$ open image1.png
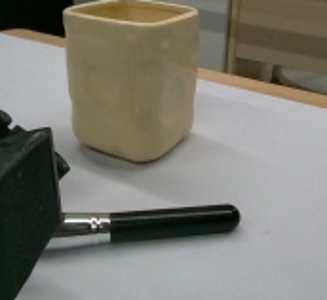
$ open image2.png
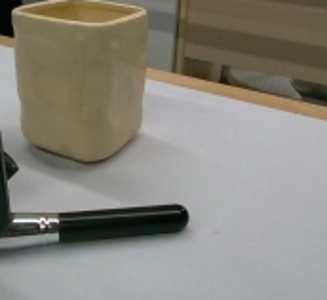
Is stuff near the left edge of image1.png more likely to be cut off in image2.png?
yes
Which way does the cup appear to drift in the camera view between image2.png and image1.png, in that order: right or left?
right
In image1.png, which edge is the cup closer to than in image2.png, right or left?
right
